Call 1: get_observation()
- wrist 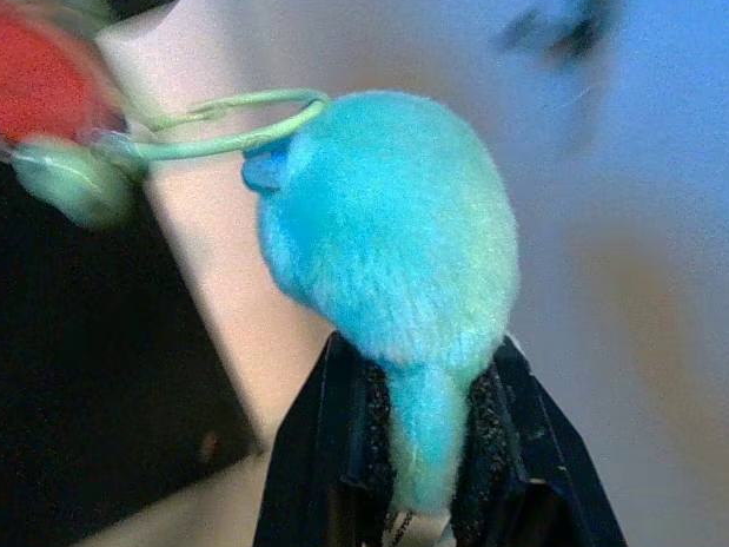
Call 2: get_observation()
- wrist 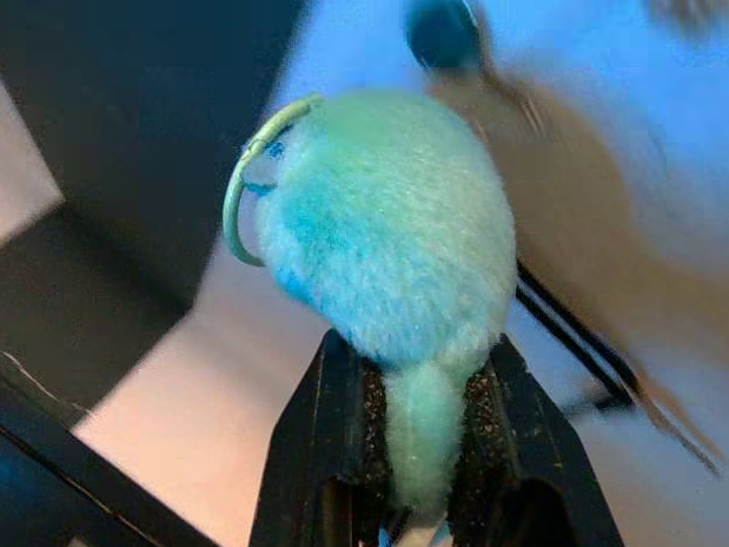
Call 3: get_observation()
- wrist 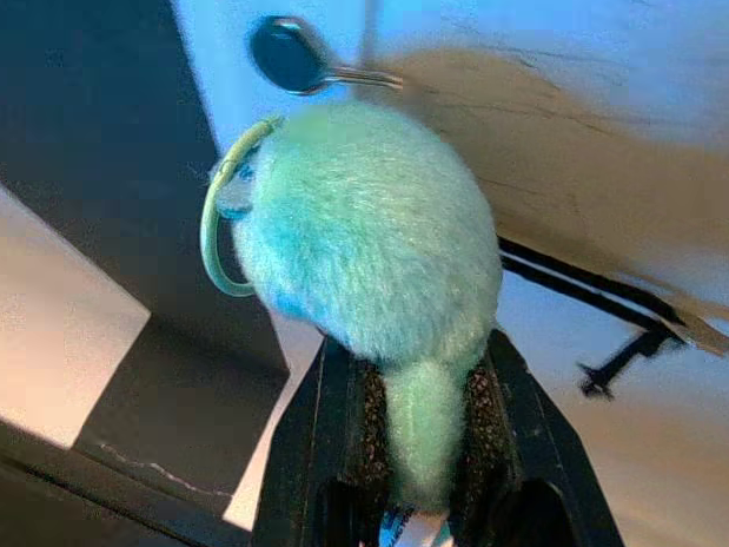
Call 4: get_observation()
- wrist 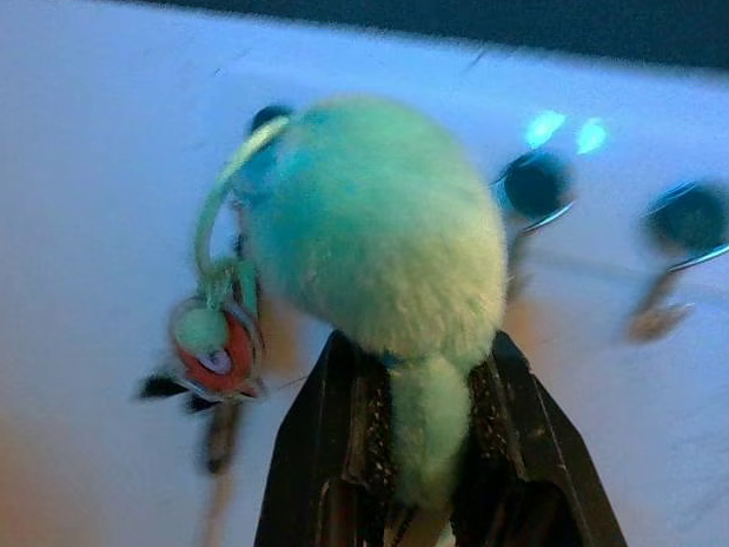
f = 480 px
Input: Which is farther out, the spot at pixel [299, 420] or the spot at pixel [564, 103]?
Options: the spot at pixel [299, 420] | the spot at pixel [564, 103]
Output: the spot at pixel [564, 103]
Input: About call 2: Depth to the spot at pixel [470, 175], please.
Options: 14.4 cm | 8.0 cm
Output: 8.0 cm
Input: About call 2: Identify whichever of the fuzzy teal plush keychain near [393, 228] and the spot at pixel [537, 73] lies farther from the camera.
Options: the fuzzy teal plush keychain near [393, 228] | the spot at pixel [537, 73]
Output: the spot at pixel [537, 73]
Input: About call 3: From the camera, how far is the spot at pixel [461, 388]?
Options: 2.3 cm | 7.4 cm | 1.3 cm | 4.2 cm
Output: 7.4 cm
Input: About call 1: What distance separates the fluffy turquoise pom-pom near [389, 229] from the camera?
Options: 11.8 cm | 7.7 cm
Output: 7.7 cm
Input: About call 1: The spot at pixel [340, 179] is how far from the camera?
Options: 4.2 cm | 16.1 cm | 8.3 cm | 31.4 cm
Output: 8.3 cm
